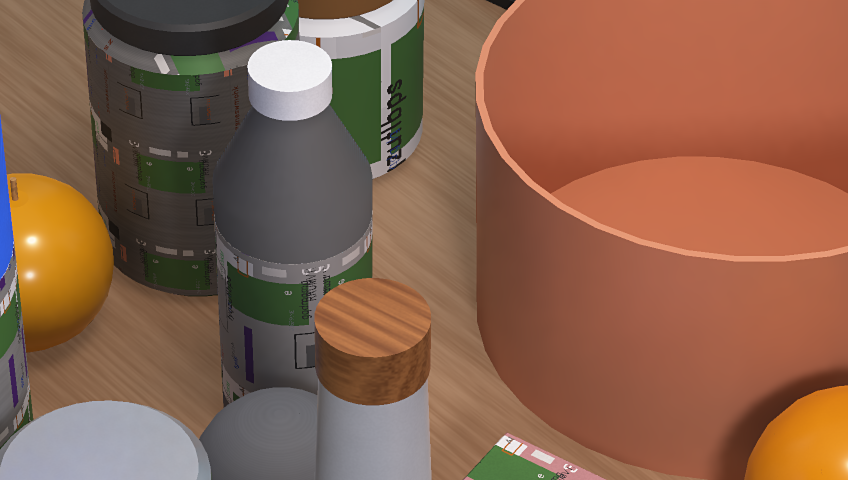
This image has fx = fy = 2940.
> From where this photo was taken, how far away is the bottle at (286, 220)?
About 105.6 cm.
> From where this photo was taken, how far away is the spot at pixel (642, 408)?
About 111.2 cm.
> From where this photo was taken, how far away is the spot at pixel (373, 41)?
About 120.4 cm.
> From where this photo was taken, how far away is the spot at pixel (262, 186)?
About 105.4 cm.
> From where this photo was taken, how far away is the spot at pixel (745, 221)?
About 123.7 cm.
